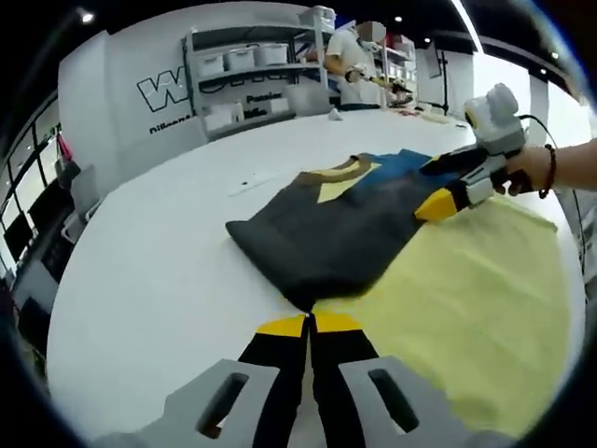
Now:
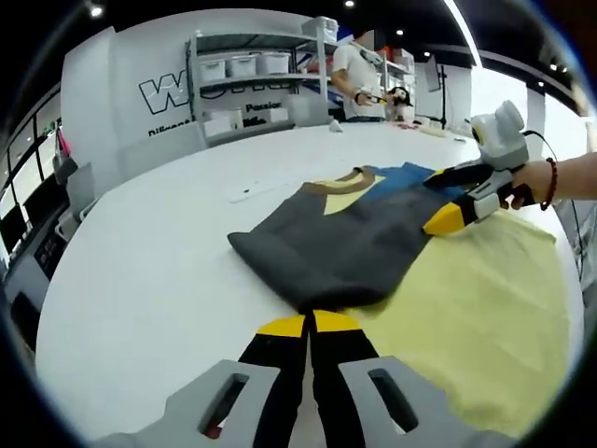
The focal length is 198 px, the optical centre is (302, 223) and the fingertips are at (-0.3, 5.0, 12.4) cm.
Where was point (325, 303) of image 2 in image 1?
[316, 291]
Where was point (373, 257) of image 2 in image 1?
[364, 244]
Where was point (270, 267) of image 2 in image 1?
[266, 256]
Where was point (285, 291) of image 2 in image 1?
[279, 281]
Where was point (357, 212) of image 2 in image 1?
[351, 199]
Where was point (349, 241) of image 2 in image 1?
[341, 228]
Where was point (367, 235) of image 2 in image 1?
[360, 222]
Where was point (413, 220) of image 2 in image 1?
[406, 207]
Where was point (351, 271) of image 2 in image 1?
[341, 258]
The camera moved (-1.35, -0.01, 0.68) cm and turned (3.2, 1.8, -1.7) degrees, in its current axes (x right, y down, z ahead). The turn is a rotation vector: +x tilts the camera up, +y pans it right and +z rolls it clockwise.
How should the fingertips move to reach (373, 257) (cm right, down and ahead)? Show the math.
Same point in image 1: (364, 244)
Lens distortion: too large to triangulate
Depth by eye ~ 16.2 cm
Right of the camera ~ 6.1 cm
Down from the camera ~ 2.9 cm
From the fingertips = (right, down, depth) - fingertips = (6.1, 2.9, 16.2) - (-0.3, 5.0, 12.4) = (6.4, -2.1, 3.8) cm
Between the fingers? no
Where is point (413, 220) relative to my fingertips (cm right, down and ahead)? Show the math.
Same point in image 1: (406, 207)
Lens distortion: too large to triangulate
Depth by eye ~ 20.2 cm
Right of the camera ~ 12.7 cm
Down from the camera ~ -0.3 cm
From the fingertips = (right, down, depth) - fingertips = (12.7, -0.3, 20.2) - (-0.3, 5.0, 12.4) = (13.0, -5.3, 7.8) cm
Between the fingers? no
